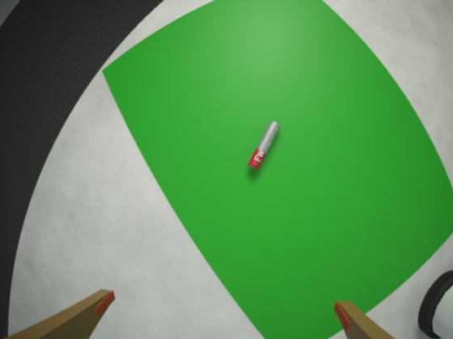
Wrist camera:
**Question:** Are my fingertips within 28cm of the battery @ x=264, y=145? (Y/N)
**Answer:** Y

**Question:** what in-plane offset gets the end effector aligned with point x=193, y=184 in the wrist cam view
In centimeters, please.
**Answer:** You'd go 4cm to the left and 4cm up.

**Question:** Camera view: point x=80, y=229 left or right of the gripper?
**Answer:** Pretty sure it's left.

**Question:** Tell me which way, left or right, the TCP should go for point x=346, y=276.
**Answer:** Going by the photo, right.

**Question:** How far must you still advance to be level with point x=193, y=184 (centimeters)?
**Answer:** Around 12cm forward.

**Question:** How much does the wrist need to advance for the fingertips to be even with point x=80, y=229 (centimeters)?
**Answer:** 12cm more.

